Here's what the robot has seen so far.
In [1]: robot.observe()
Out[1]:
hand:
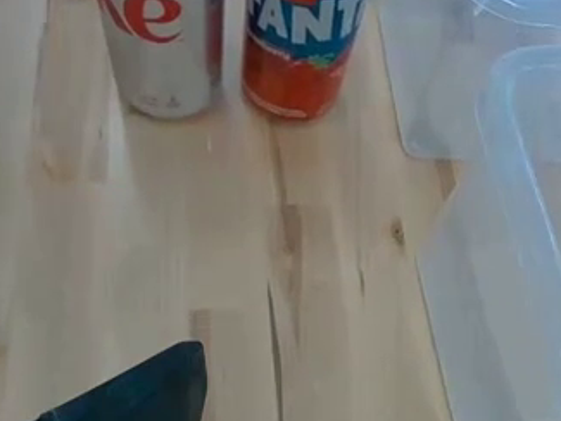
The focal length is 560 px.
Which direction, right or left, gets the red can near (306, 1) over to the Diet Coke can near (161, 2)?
left
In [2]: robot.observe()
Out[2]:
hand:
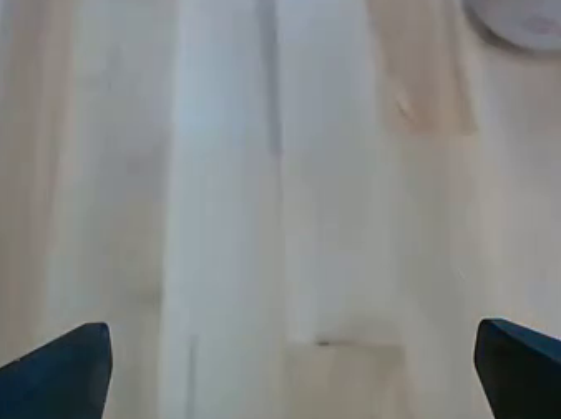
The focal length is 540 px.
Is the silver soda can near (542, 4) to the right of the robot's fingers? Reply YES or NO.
YES
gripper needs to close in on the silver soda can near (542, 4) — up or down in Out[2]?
up
